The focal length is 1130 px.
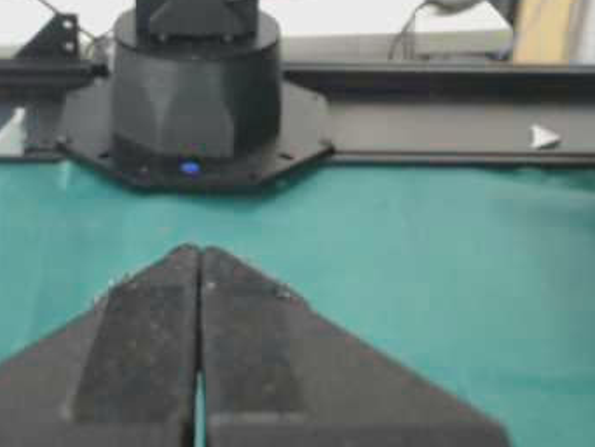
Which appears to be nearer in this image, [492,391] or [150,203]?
[492,391]

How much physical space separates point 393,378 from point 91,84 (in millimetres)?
831

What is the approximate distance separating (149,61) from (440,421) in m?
0.680

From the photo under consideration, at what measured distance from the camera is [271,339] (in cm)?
11.5

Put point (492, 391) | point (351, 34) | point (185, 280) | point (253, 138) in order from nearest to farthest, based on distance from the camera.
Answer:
1. point (185, 280)
2. point (492, 391)
3. point (253, 138)
4. point (351, 34)

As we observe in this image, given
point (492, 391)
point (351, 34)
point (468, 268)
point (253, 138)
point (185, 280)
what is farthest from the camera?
point (351, 34)

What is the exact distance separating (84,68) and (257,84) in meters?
0.200

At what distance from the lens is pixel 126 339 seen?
4.48 inches

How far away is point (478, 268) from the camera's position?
71.5 cm

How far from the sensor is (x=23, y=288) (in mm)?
665

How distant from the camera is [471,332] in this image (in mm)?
655

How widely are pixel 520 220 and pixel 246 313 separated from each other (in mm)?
666

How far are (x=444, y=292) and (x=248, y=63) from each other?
207mm

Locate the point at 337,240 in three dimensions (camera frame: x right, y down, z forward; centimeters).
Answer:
(2.6, 1.1, 73.4)

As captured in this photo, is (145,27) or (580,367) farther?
(145,27)

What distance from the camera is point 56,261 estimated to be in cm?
69.3

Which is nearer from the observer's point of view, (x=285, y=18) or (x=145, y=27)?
(x=145, y=27)

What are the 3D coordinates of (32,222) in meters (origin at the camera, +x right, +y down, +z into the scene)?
(-0.173, -0.001, 0.731)

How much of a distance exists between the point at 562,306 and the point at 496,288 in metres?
0.040

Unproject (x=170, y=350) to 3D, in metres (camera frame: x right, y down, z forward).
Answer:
(-0.013, 0.013, 0.114)

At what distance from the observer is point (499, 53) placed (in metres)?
1.142

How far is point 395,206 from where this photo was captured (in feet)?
2.552

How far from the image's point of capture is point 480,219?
2.527ft
